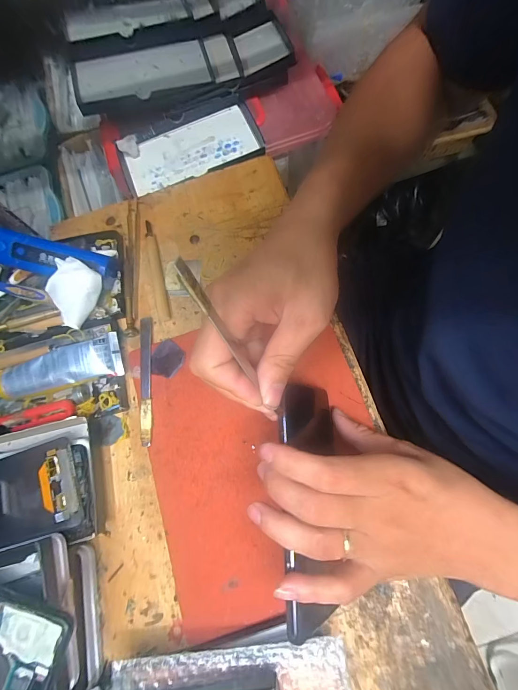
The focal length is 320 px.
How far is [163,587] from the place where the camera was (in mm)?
269

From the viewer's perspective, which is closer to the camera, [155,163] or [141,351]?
[141,351]

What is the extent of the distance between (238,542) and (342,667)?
0.351ft

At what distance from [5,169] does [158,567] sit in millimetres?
655

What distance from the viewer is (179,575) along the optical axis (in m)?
0.269

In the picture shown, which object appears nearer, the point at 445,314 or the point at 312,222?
the point at 312,222

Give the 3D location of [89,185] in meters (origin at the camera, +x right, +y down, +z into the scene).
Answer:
(-0.271, -0.256, 0.508)

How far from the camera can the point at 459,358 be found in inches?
11.03

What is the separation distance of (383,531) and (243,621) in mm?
146

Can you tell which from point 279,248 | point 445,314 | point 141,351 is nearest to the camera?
point 279,248

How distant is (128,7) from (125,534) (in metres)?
0.673

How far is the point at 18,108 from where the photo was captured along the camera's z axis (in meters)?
0.541

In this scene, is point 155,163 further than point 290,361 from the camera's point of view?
Yes

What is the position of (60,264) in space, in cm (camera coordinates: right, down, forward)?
(-18.3, -7.4, 29.3)

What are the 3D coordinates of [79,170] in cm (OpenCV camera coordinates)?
(-29.4, -28.6, 51.9)

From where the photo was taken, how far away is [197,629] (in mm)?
255

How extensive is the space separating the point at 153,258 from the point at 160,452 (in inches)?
8.18

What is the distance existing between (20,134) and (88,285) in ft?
1.457

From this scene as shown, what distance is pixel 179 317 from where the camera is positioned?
0.336 metres

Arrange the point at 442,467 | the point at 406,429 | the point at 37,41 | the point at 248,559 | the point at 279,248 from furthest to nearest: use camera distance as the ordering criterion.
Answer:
1. the point at 37,41
2. the point at 406,429
3. the point at 248,559
4. the point at 442,467
5. the point at 279,248

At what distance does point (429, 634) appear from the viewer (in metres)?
0.245

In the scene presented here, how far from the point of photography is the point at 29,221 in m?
0.508

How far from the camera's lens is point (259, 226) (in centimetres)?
35.6
